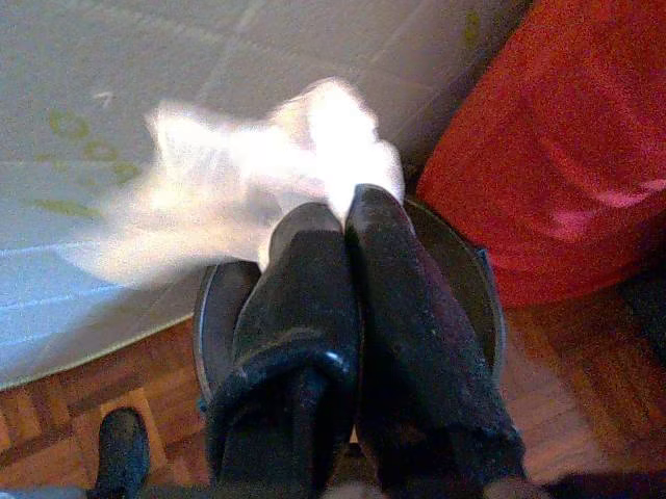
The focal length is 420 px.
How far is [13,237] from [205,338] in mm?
181

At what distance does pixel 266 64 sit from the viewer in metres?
0.232

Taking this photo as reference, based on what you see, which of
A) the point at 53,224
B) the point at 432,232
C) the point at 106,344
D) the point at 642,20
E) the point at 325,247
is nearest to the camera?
the point at 325,247

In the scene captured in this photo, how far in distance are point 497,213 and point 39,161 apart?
0.317 meters

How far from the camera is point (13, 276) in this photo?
12.47 inches

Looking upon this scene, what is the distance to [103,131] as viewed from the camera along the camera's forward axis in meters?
0.223

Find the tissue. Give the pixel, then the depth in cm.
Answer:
[260, 178], 9.5 cm

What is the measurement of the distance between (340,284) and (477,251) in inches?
15.13

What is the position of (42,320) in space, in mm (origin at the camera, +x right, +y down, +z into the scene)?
(-295, 77, 426)

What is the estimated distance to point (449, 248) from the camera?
0.433m

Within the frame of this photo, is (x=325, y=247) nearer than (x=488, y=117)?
Yes

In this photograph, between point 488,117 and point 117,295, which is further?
point 117,295

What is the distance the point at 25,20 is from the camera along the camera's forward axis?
155 mm

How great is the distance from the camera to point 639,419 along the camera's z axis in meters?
0.665

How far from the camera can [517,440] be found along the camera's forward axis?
0.195ft

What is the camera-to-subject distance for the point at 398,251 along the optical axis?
0.067 meters

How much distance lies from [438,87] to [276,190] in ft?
0.944

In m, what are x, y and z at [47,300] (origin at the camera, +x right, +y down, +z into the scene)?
(-0.261, 0.051, 0.383)
